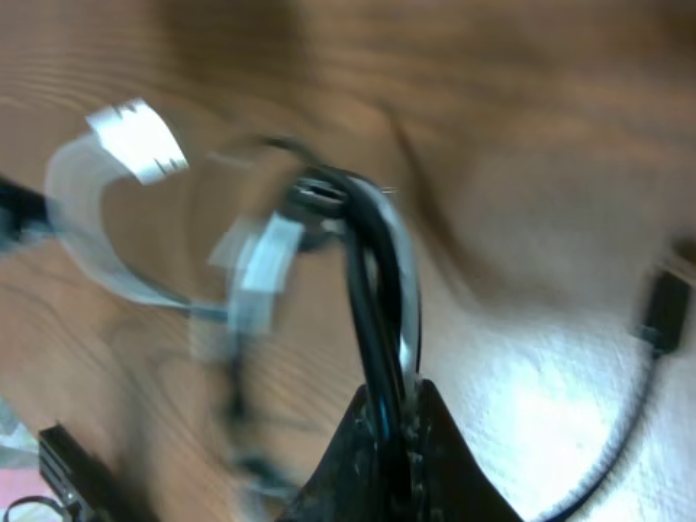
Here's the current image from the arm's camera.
What depth would a depth sensor at the camera report for the point at column 461, row 164, in inches?

8.5in.

Who's farther from the camera here, the point at column 667, row 192 or the point at column 18, row 195?

The point at column 18, row 195.

Tell me the distance from the viewpoint to the point at column 453, row 200. Use inches.

8.7in.

Measure the straight-line distance from the point at column 453, row 200 to the point at column 461, row 164. Use inches.

0.7in.

I'd like the distance from the camera to the point at column 326, row 38. Use inches.

10.3in.

Is the point at column 324, row 135 farther from the camera than the point at column 476, row 383?

Yes.

What's the distance between the point at column 18, row 195 and the point at column 476, row 383, in inches?

8.7in.

How far is it from the point at column 326, row 38 over to the point at column 667, row 192, in inches?

7.5in.

